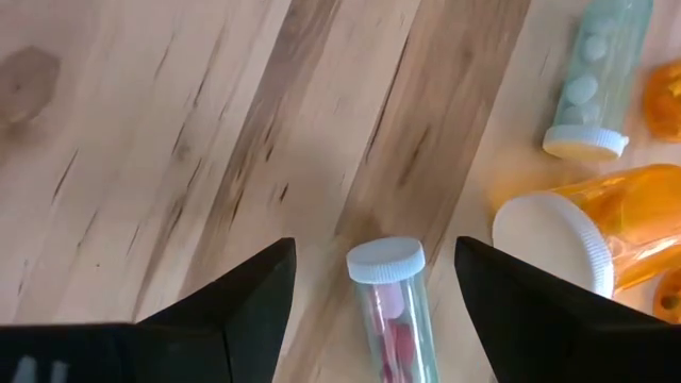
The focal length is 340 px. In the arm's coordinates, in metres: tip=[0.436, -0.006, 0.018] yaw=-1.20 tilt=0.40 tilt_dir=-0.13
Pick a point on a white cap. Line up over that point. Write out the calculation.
White cap: at (386, 261)
Where the gripper would land: (371, 244)
Gap right in the picture: about 0.003 m
Gap up in the picture: about -0.004 m
Picture right, in the arm's axes = (cos(yaw), sin(yaw)) = (cos(-1.20), sin(-1.20)) = (0.362, -0.932)
Picture up, in the arm's axes = (-sin(yaw), cos(yaw)) = (0.932, 0.362)
Move = gap right * picture right + gap up * picture up = 0.003 * (0.362, -0.932) + (-0.004) * (0.932, 0.362) = (-0.003, -0.004) m
Target = tip + move = (0.436, -0.006) + (-0.003, -0.004) = (0.433, -0.010) m
Length of the move = sqrt((-0.003)^2 + (-0.004)^2) = 0.005 m
Lined up before the move (within 0.02 m)? 0.005 < 0.02, so yes
